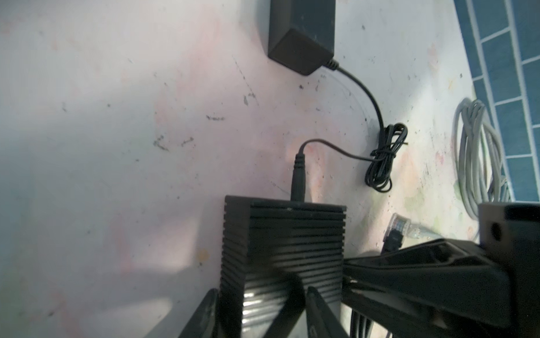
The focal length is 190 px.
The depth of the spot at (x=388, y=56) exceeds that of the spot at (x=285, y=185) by 9 cm.
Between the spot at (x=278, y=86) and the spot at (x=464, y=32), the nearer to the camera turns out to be the spot at (x=278, y=86).
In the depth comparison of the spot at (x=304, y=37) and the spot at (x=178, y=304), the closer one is the spot at (x=178, y=304).
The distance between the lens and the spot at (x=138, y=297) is 8 cm.
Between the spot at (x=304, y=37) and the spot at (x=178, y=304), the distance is 15 cm.
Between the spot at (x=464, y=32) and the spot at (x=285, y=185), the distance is 53 cm.
